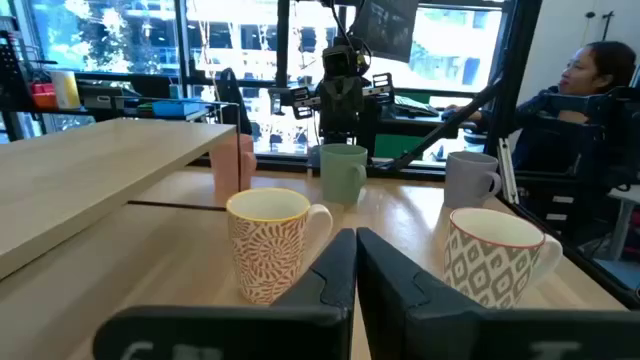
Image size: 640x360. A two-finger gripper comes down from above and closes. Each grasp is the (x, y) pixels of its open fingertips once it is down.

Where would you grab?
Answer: [[224, 229], [313, 227]]

